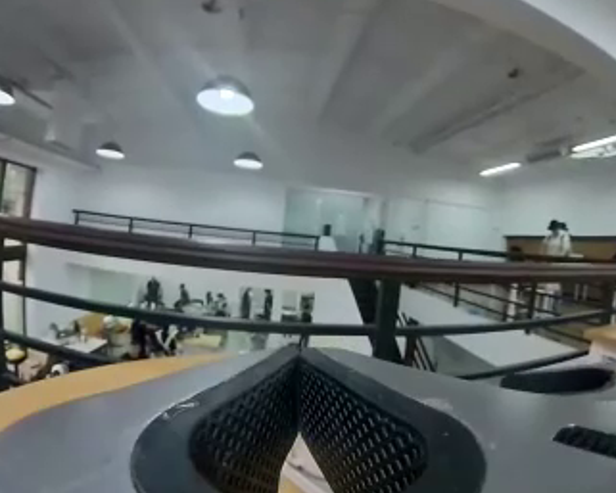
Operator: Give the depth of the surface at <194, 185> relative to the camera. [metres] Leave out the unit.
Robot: 5.65
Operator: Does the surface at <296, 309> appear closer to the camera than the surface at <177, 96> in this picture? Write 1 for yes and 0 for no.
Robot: 0
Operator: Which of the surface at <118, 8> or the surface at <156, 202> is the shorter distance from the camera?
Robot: surface at <118, 8>
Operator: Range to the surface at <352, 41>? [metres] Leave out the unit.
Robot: 2.99
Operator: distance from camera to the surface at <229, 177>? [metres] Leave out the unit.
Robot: 5.77
